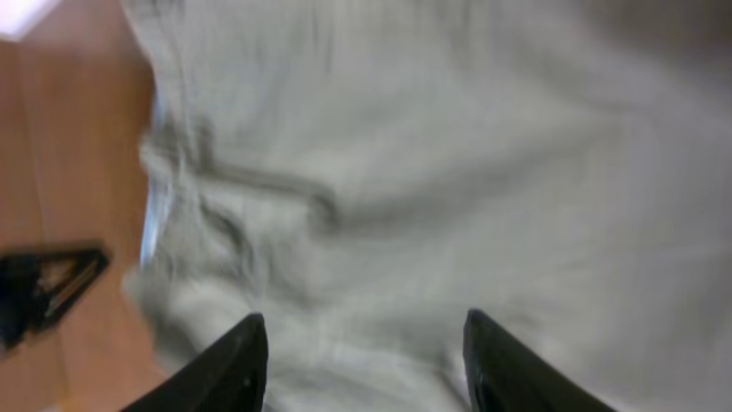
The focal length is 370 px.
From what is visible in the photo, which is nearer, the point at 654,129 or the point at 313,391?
the point at 654,129

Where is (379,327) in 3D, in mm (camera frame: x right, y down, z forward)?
(13, 97, 291)

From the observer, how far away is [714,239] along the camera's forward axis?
0.167m

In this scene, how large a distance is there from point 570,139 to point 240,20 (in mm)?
284

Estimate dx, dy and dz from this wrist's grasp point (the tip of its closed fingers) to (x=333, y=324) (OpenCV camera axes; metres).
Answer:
(-0.025, 0.069, 0.225)

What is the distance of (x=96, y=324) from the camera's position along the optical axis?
686 mm

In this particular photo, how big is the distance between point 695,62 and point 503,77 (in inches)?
3.22

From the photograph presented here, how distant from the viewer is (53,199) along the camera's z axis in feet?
2.338

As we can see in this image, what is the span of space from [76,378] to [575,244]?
41.29 inches

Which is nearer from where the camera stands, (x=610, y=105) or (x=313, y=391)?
(x=610, y=105)

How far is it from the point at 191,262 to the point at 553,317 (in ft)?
1.271

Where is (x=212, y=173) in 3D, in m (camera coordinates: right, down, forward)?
(-0.157, -0.032, 0.387)

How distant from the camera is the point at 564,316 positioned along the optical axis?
21.0 centimetres

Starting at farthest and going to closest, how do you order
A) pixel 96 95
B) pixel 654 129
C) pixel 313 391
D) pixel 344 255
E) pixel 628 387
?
1. pixel 96 95
2. pixel 313 391
3. pixel 344 255
4. pixel 628 387
5. pixel 654 129

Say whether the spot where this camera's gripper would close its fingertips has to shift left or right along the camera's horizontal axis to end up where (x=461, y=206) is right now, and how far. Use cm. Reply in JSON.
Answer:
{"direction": "right", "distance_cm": 6.3}

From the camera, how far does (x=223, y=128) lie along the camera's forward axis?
0.363 meters

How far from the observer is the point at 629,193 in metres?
0.183

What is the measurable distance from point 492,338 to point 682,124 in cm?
16.3

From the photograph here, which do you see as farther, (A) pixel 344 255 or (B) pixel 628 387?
(A) pixel 344 255

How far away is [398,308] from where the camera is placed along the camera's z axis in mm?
276

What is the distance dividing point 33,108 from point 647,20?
0.919 metres

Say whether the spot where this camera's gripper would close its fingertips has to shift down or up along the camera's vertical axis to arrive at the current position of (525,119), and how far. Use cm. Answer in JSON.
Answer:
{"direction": "up", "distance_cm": 8.2}

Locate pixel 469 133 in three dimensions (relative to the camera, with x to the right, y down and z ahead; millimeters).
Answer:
(65, -43, 224)

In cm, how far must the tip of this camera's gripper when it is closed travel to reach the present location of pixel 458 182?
15.9

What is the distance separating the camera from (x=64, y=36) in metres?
0.554

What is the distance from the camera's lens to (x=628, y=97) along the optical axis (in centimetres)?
17.7

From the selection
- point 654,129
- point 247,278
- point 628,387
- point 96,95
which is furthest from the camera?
point 96,95
